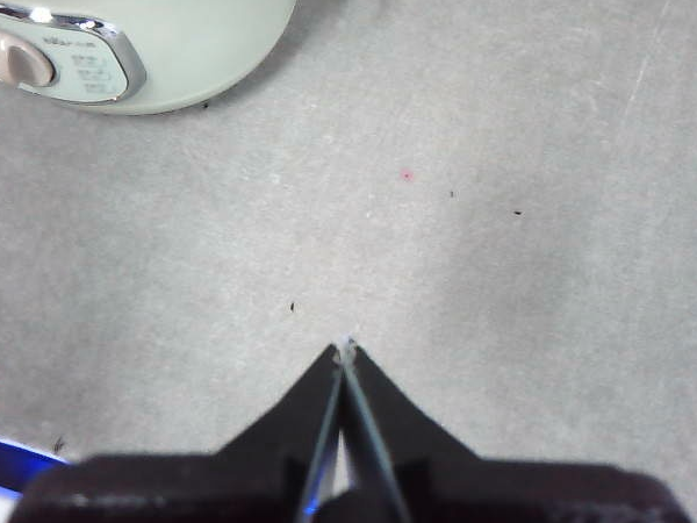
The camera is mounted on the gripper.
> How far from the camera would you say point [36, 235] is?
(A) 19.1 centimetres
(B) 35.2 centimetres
(B)
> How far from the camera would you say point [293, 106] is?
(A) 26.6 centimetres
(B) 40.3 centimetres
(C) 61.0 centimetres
(B)
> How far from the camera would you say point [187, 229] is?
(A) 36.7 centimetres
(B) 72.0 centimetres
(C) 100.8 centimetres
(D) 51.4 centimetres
(A)
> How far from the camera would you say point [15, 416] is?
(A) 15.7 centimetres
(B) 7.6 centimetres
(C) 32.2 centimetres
(C)
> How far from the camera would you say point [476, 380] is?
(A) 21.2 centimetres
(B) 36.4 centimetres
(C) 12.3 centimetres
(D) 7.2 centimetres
(B)
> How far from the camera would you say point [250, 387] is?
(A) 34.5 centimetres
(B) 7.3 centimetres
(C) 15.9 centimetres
(A)
